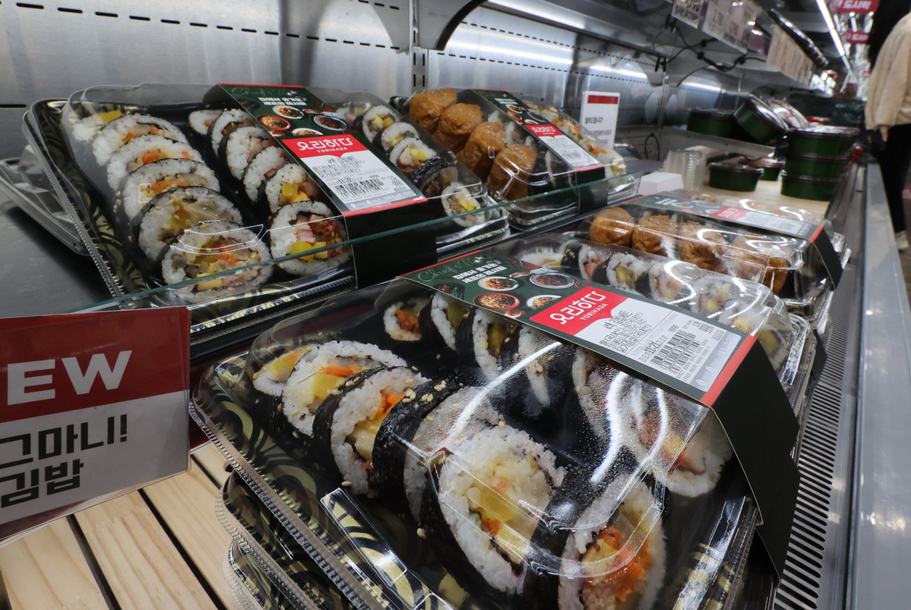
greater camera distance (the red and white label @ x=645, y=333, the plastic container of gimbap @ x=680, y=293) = the plastic container of gimbap
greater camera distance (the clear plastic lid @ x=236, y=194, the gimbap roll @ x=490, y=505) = the clear plastic lid
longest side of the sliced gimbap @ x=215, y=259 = 1.9 inches
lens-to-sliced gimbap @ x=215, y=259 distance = 10.5 inches
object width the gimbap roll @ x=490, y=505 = 2.0 inches
